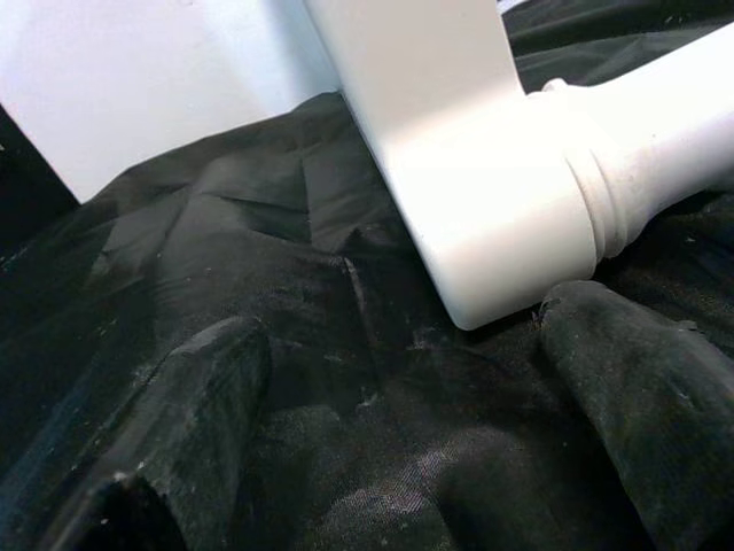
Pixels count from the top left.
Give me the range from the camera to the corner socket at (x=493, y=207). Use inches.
Approximately 4.5 inches
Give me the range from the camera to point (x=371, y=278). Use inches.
Approximately 6.5 inches
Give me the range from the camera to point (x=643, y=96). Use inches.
Approximately 4.6 inches
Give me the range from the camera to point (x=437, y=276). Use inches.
Approximately 4.8 inches
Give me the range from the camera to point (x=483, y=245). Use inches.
Approximately 4.6 inches
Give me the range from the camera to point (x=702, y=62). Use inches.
Approximately 4.5 inches
